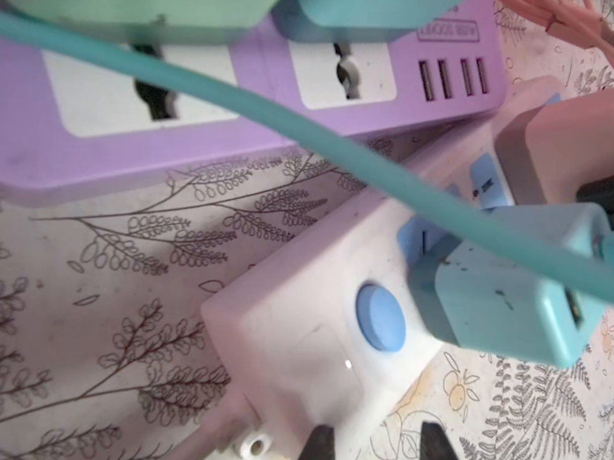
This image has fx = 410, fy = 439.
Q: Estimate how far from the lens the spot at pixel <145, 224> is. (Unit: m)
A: Roughly 0.117 metres
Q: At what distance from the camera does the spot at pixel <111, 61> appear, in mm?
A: Roughly 75 millimetres
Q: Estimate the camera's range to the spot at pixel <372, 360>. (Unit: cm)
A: Roughly 11.3 centimetres
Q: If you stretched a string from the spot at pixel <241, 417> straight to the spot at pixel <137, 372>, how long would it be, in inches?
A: Roughly 1.1 inches
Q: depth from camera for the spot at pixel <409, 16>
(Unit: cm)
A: Roughly 9.7 centimetres
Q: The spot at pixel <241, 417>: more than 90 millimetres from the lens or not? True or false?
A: True
